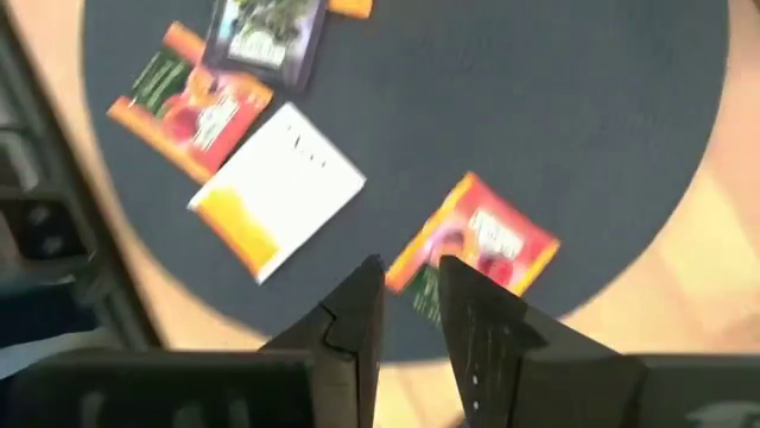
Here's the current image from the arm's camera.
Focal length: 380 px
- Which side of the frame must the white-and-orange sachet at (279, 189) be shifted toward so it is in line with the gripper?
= right
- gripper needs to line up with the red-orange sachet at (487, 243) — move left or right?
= right
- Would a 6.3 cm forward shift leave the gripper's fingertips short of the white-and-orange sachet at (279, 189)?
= Yes.
